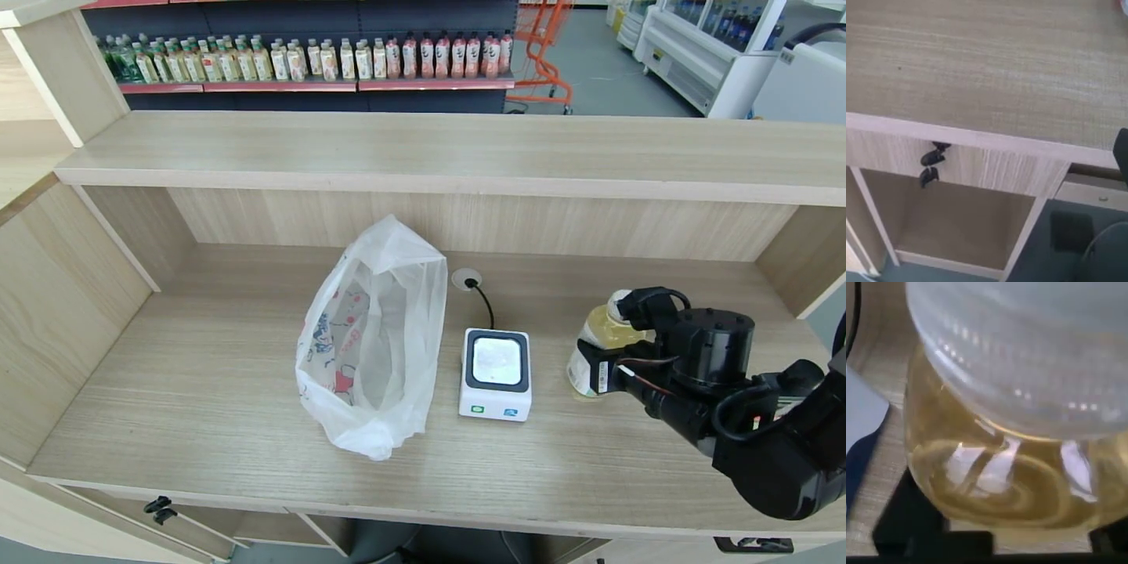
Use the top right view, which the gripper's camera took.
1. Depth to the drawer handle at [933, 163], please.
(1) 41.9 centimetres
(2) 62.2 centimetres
(1) 41.9 centimetres
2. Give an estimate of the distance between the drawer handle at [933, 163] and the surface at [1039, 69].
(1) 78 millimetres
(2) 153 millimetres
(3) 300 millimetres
(2) 153 millimetres
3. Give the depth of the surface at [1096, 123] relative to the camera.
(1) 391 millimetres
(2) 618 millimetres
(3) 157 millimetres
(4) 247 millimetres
(1) 391 millimetres
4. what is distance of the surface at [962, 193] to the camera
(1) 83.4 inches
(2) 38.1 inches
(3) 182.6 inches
(2) 38.1 inches
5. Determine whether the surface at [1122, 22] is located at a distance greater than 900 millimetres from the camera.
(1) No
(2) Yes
(1) No
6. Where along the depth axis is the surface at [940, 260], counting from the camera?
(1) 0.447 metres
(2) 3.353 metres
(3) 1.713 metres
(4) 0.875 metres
(4) 0.875 metres
